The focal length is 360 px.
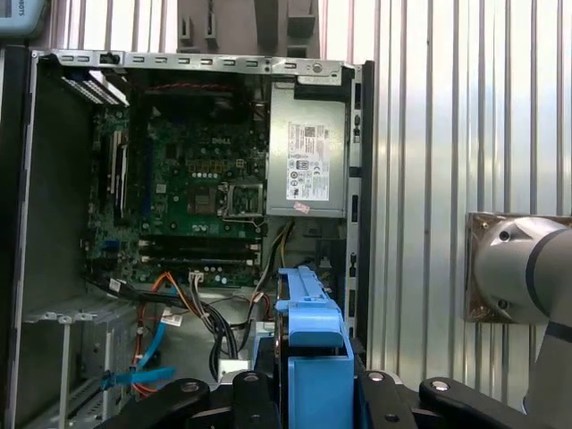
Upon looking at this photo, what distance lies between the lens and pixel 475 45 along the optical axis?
532 millimetres

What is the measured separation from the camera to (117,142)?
0.479 m

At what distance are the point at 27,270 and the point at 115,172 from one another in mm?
180

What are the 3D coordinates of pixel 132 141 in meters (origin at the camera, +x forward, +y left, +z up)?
(0.432, 0.185, 0.094)

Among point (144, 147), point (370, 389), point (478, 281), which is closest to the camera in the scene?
point (370, 389)

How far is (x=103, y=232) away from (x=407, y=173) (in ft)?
1.450

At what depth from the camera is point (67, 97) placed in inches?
16.46

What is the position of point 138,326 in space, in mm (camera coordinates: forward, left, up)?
(428, 177, -131)

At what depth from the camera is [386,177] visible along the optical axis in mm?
523

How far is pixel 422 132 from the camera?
525 mm

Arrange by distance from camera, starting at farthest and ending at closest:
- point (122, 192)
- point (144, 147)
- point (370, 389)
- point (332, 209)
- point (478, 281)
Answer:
point (478, 281) → point (144, 147) → point (122, 192) → point (332, 209) → point (370, 389)

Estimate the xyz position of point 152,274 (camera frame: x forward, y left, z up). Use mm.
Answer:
(482, 179, -77)

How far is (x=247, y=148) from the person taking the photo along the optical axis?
49.6 centimetres

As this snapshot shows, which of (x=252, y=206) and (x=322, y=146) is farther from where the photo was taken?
(x=252, y=206)

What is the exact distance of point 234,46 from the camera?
51.4cm

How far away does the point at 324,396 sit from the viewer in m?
0.115

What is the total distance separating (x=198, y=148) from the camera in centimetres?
49.5

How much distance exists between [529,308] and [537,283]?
47 millimetres

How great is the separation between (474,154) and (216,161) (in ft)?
1.243

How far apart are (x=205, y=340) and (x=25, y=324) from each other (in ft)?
0.713

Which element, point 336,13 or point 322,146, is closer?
point 322,146

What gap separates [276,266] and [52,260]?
270mm

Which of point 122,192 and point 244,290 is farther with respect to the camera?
point 244,290
